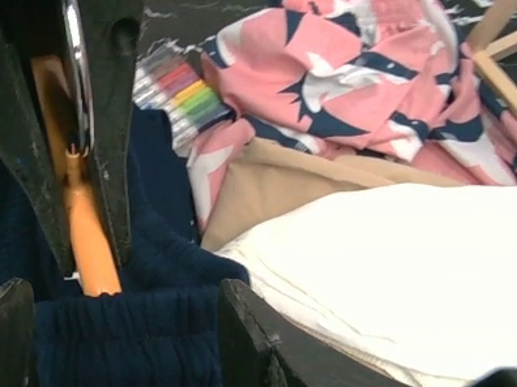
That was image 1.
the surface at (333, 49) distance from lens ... 54 cm.
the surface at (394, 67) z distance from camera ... 55 cm.
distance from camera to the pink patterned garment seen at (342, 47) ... 54 cm.
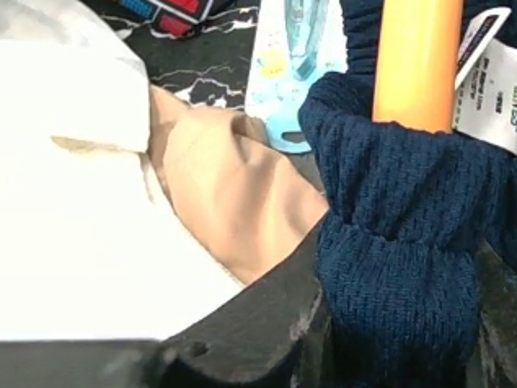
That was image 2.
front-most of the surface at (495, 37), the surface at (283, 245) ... The surface at (495, 37).
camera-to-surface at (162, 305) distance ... 42 cm.
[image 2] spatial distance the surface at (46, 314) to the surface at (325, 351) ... 39 cm.
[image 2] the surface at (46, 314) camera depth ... 44 cm.
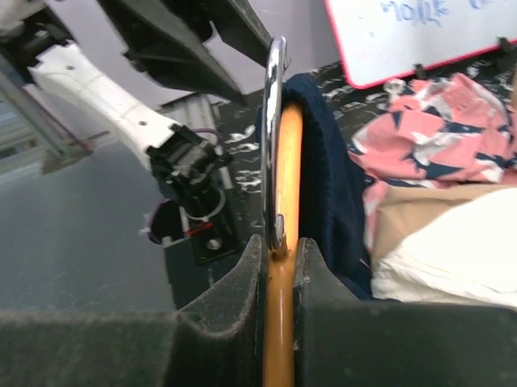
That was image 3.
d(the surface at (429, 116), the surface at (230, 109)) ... 40 cm.
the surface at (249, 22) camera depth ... 23 cm.
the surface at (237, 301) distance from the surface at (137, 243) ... 58 cm.
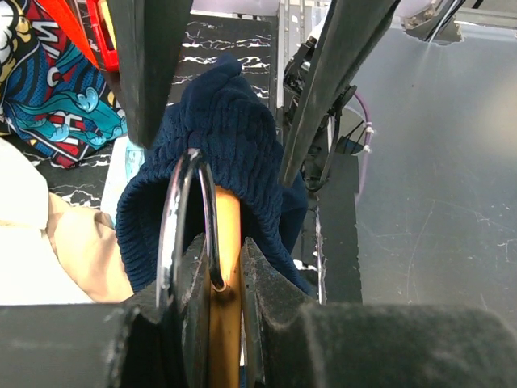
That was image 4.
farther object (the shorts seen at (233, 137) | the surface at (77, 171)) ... The surface at (77, 171).
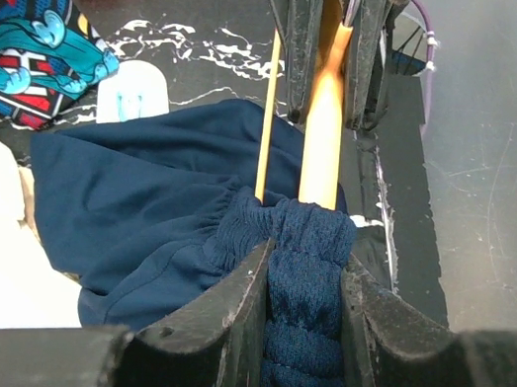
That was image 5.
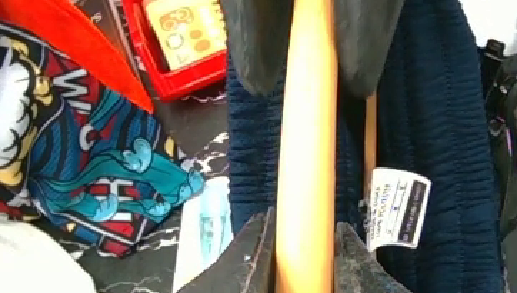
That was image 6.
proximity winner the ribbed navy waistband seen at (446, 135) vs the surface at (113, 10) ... The ribbed navy waistband seen at (446, 135).
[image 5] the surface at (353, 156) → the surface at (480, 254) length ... 18 cm.
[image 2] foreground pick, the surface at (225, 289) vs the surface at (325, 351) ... The surface at (325, 351).
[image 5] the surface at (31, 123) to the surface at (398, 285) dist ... 41 cm.
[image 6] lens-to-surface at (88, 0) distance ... 81 cm.
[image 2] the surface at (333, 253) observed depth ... 9 cm.
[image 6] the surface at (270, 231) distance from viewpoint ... 13 cm.
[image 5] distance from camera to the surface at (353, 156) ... 47 cm.
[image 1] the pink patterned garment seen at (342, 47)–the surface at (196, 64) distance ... 15 cm.
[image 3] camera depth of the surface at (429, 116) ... 54 cm.
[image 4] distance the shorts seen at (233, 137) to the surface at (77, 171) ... 41 cm.
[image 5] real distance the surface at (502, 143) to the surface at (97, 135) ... 45 cm.
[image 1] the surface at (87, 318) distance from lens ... 15 cm.
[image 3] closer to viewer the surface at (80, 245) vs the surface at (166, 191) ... The surface at (166, 191).
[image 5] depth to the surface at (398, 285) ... 43 cm.
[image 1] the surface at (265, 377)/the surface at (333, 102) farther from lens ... The surface at (333, 102).
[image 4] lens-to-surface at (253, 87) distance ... 59 cm.
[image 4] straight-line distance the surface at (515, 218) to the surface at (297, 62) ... 40 cm.
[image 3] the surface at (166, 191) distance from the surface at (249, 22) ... 35 cm.
